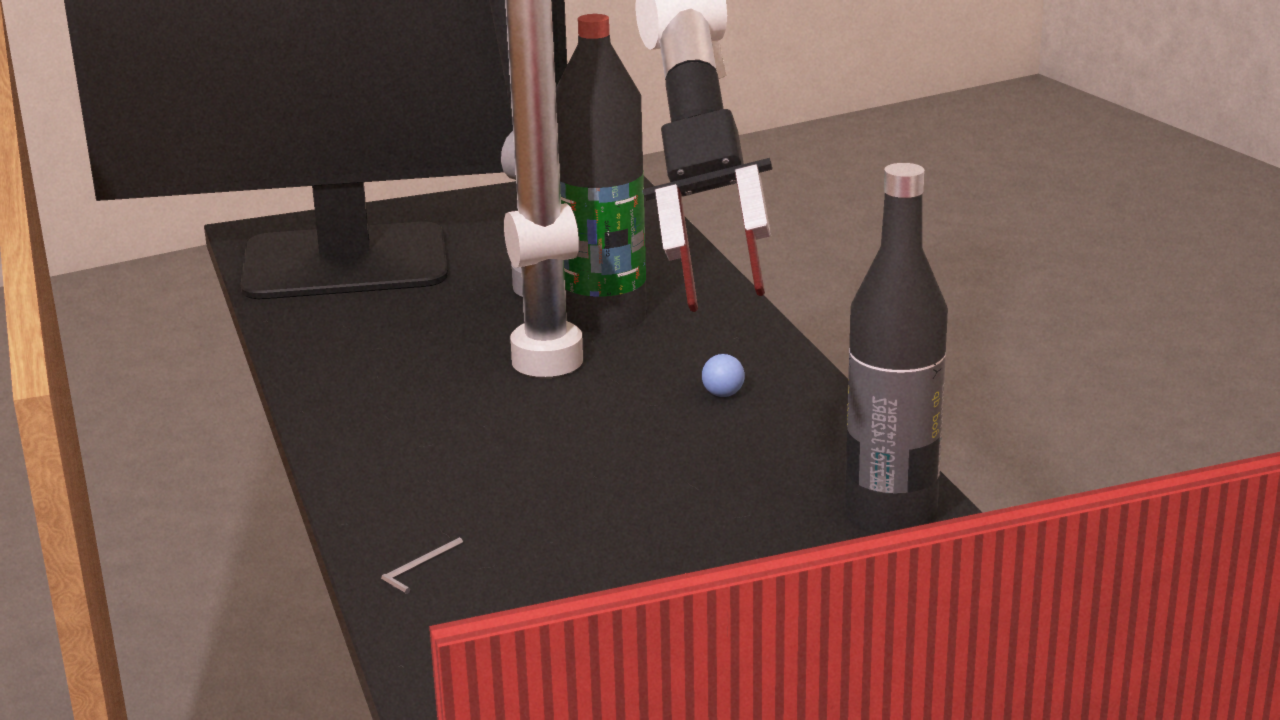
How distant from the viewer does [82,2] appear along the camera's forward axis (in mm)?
1906

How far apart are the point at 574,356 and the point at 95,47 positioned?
60.1 cm

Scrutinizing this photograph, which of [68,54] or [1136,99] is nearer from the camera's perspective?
[68,54]

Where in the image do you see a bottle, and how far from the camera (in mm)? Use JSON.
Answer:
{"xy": [896, 372], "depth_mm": 1461}

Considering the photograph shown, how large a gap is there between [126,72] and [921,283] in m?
0.928

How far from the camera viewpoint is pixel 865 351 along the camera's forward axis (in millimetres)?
1467

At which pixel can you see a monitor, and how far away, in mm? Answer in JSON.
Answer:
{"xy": [297, 118], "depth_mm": 1988}

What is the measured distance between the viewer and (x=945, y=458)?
3.568m

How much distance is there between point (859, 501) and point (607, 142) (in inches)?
18.67

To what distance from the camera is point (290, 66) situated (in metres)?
1.963

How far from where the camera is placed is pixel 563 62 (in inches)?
78.80

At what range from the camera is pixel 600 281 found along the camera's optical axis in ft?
6.120

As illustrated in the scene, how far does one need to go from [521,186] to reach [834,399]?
350mm

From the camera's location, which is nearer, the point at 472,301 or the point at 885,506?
the point at 885,506

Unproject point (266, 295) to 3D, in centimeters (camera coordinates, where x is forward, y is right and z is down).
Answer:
(198.3, -39.4, -6.8)

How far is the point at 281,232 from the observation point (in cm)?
212.9

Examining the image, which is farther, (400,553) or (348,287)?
(348,287)

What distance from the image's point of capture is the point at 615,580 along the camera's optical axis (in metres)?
1.475

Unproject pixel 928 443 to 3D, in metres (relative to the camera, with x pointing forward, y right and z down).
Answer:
(1.497, 0.230, 0.066)
